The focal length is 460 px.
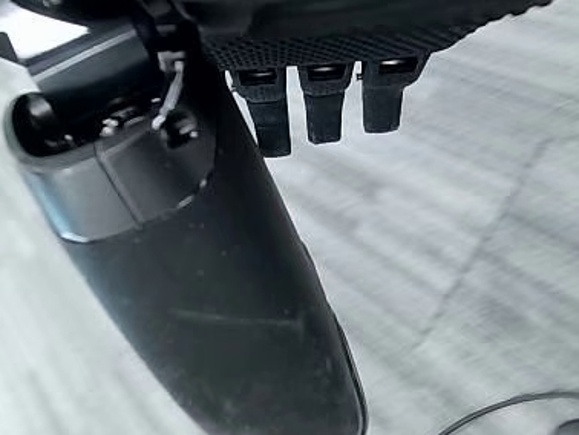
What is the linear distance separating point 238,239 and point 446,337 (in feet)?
2.049

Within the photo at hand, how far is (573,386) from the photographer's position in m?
0.566

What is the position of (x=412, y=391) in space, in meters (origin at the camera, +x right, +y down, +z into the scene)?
(0.163, 0.230, 0.645)

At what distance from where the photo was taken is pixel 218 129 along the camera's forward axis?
66mm

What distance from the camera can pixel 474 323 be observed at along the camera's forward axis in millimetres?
627

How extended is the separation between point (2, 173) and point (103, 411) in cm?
88.5

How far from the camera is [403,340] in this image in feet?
2.177

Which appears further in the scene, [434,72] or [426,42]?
[434,72]

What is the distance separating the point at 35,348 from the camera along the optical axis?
113.5cm

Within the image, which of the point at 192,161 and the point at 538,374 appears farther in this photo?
the point at 538,374

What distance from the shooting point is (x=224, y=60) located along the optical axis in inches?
2.76

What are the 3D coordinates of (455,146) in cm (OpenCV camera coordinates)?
(24.1, -10.6, 68.4)

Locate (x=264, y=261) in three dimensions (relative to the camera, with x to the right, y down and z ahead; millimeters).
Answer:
(-4, 7, 77)

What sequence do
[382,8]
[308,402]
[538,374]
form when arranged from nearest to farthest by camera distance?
[382,8]
[308,402]
[538,374]

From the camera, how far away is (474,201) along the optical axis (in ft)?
2.156

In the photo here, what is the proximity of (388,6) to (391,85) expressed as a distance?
0.078m

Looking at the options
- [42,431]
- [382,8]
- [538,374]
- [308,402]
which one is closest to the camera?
[382,8]

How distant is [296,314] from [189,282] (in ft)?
0.073

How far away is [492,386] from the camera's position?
60.4cm

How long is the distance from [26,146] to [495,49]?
746mm

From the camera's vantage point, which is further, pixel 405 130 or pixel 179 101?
pixel 405 130

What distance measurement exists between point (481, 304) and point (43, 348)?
100.5 cm

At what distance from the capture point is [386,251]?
702 mm
